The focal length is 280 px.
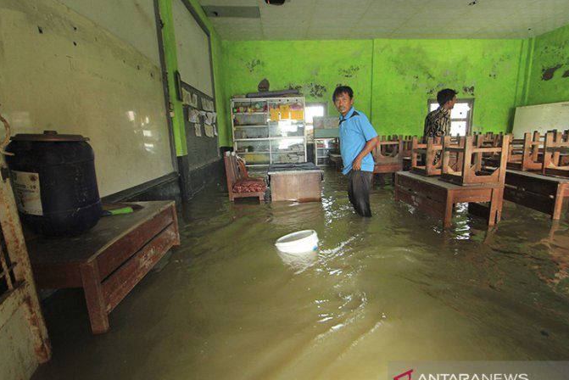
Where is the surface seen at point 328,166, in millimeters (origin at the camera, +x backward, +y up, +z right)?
(-9569, 809, 1548)

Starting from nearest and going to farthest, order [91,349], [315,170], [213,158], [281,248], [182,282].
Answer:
1. [91,349]
2. [182,282]
3. [281,248]
4. [315,170]
5. [213,158]

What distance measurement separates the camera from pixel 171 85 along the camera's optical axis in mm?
4653

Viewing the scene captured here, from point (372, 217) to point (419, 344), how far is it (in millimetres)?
2327

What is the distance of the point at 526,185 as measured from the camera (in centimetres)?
363

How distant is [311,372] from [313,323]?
0.35 metres

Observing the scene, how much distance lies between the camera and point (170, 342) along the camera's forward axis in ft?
5.14

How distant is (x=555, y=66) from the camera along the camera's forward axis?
8.36 meters

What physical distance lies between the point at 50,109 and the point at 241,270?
1951 mm

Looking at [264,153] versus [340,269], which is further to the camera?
[264,153]

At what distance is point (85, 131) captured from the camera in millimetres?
2590

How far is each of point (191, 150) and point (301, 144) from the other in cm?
448

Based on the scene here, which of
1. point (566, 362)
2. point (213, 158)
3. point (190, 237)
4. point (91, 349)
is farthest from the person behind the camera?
point (213, 158)

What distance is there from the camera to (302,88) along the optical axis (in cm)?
921

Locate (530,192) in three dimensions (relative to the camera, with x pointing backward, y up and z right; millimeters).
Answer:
(-3583, -29, 3302)

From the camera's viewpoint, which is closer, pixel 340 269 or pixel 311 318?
pixel 311 318

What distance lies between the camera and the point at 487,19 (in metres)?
7.62

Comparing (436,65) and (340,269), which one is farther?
(436,65)

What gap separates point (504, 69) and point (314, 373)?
39.2 ft

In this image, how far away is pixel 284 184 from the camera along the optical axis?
4.69 metres

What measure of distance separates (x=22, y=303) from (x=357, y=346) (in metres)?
1.64

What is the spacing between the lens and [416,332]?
60.4 inches

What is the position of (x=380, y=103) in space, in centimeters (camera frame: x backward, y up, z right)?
(-938, 298, 330)
